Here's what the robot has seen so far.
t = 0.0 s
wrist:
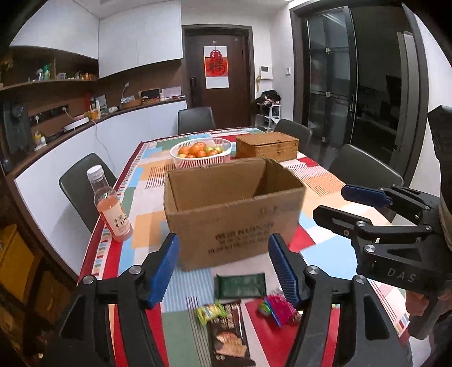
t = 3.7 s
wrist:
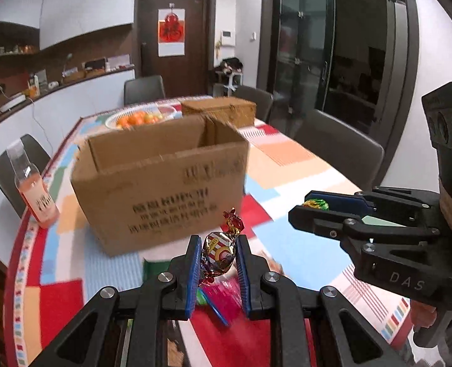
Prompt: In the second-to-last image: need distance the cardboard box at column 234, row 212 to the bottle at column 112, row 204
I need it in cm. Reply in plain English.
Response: I'd say 28.2cm.

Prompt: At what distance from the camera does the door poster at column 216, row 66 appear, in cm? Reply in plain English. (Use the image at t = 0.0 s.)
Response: About 200.3cm from the camera.

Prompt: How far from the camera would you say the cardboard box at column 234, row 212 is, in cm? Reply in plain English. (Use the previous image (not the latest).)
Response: Somewhere near 25.1cm.

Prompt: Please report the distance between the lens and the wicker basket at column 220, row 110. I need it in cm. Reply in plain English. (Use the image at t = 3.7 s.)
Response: I'd estimate 62.5cm.

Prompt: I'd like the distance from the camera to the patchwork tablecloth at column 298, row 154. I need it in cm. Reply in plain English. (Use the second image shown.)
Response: About 57.6cm from the camera.

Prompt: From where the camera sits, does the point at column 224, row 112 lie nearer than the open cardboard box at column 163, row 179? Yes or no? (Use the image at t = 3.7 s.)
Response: no

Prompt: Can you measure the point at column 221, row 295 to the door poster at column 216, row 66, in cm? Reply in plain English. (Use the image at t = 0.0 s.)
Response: Roughly 263.1cm.

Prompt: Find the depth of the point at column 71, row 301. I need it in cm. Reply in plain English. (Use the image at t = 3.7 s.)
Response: The depth is 17.8cm.

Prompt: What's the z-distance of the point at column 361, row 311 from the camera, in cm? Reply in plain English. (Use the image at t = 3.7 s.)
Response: Depth: 19.3cm.

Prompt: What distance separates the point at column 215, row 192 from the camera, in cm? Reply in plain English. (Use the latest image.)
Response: Somewhere near 26.8cm.

